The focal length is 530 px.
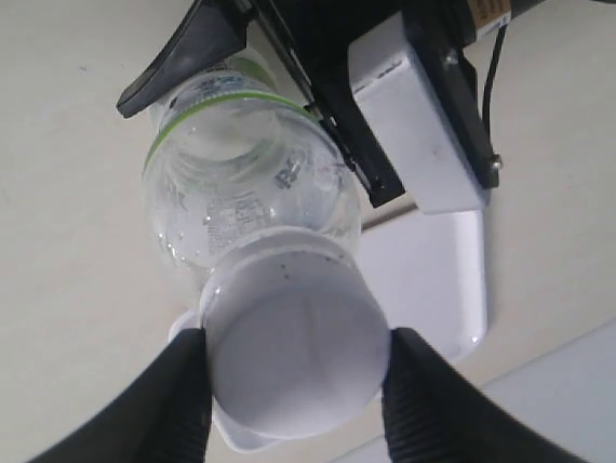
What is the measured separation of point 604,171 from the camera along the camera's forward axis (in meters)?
0.48

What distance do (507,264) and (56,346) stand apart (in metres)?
0.39

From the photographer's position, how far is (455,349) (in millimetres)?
560

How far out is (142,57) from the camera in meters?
0.29

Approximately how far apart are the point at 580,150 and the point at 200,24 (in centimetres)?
36.3

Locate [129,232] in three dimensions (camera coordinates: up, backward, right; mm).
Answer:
(0, -351, -119)

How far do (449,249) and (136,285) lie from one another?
263 mm

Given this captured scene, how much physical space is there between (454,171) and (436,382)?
0.11 metres

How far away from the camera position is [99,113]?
0.30 meters

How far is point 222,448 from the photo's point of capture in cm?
7.3

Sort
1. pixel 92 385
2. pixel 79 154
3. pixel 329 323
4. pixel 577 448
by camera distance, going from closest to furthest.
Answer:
pixel 329 323, pixel 79 154, pixel 92 385, pixel 577 448

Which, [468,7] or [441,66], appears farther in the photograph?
[468,7]

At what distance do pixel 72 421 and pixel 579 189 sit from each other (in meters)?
0.47

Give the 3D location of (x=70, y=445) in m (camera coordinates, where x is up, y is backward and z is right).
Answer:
(-0.028, -0.070, -0.031)

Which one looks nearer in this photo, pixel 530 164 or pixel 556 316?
pixel 530 164

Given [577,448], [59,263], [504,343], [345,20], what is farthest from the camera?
[504,343]

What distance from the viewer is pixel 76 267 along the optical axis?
352mm

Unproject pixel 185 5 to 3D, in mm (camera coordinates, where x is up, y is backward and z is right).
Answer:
(122, -287, -67)

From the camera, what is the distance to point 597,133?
0.45 m

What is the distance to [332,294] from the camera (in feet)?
0.34

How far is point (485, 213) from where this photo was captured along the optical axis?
1.508 ft

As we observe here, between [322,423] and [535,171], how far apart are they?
423mm
